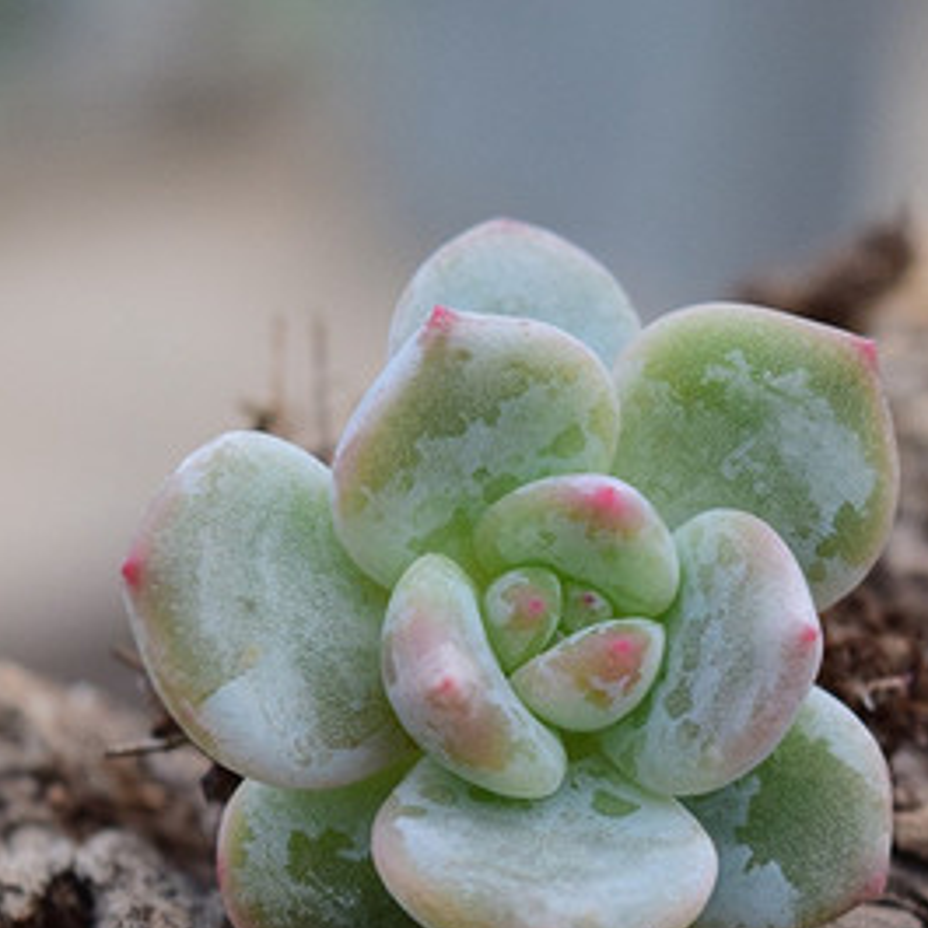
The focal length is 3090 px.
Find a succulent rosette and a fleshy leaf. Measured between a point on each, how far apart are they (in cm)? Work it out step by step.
Succulent rosette: at (537, 635), depth ≈ 15.6 cm
Fleshy leaf: at (260, 618), depth ≈ 15.6 cm
Offset across the image ≈ 1.4 cm
Depth offset = 15.6 − 15.6 = 0.0 cm
Total distance = √(offset across the image² + depth offset²) = √(1.4² + 0.0²) = 1.4 cm
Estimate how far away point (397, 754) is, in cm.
15.8
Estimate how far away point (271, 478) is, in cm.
15.9
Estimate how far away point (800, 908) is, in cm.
16.1
